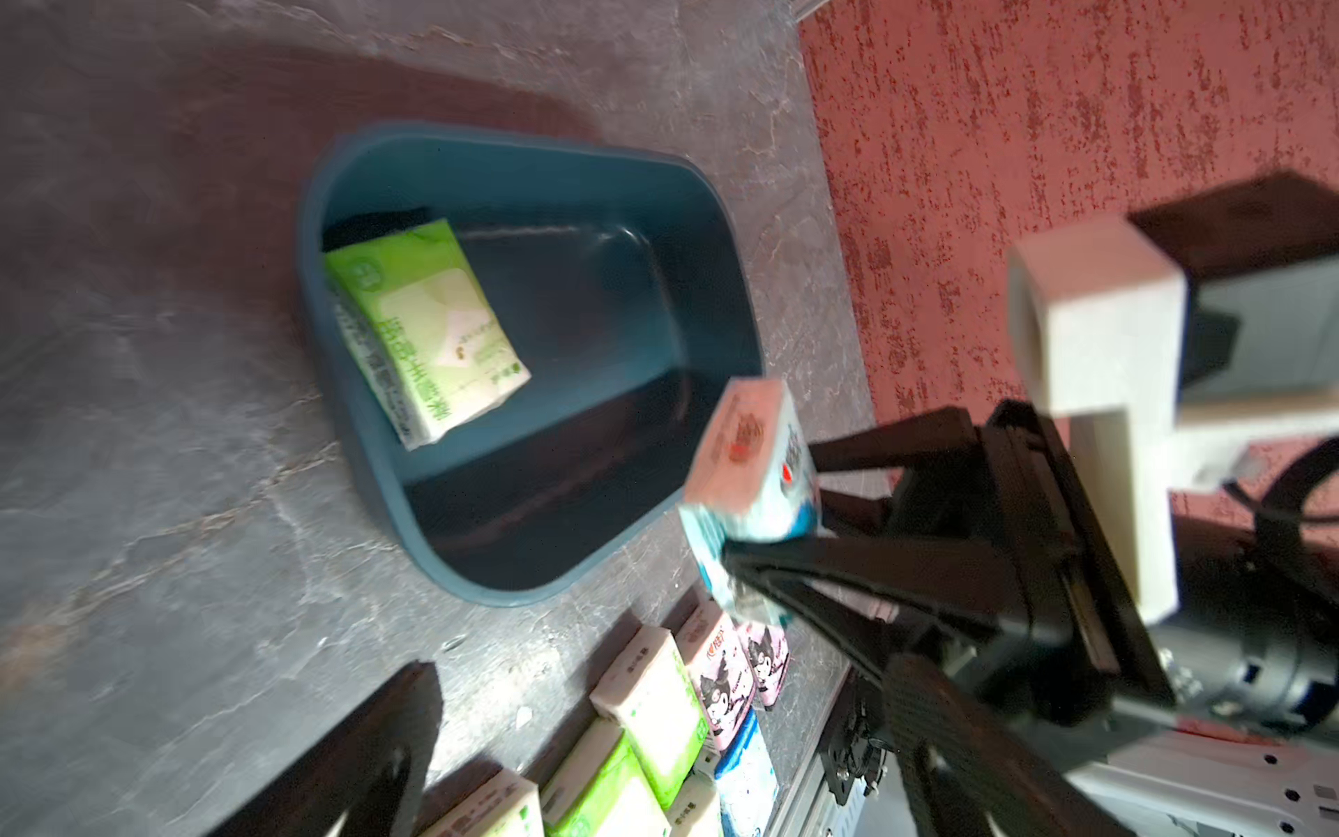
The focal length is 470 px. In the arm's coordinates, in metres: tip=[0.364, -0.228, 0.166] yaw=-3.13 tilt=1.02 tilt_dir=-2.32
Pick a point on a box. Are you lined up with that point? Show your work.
Box: at (508, 591)
Spot straight below the gripper: (389, 596)
Gap right in the picture: about 0.015 m
Gap up in the picture: about 0.007 m
Picture right, in the arm's axes = (cos(yaw), sin(yaw)) = (cos(-3.13), sin(-3.13)) = (-1.000, -0.012)
Picture up, in the arm's axes = (-sin(yaw), cos(yaw)) = (0.012, -1.000)
Move = gap right * picture right + gap up * picture up = 0.015 * (-1.000, -0.012) + 0.007 * (0.012, -1.000) = (-0.015, -0.007) m
Goal = tip + move = (0.364, -0.228) + (-0.015, -0.007) = (0.349, -0.235) m
Distance to move = sqrt((-0.015)^2 + (-0.007)^2) = 0.017 m
Lined up (within 0.02 m)? 0.017 < 0.02, so yes
